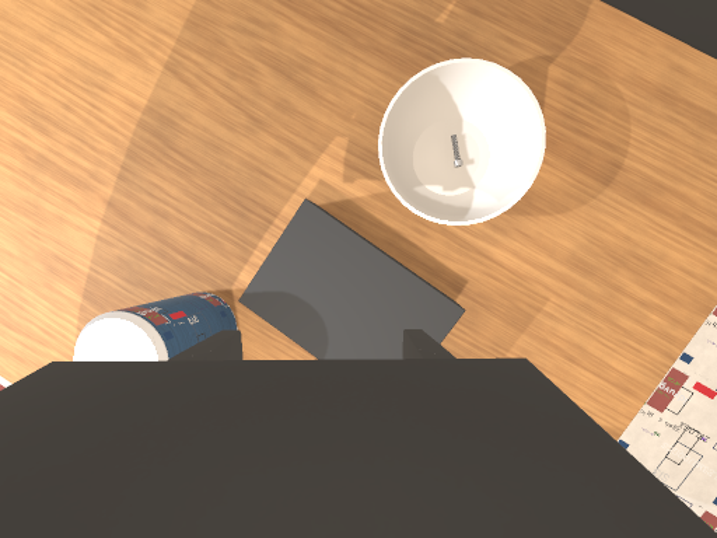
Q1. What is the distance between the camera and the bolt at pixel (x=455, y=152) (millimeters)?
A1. 290mm

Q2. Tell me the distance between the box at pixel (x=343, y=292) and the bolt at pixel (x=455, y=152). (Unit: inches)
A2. 6.3in

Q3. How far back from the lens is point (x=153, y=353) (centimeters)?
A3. 22.4cm

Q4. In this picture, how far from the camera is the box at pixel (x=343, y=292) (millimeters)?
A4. 273mm

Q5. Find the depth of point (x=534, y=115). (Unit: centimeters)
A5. 25.3cm

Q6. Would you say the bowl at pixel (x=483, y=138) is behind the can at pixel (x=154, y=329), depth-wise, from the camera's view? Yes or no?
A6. yes

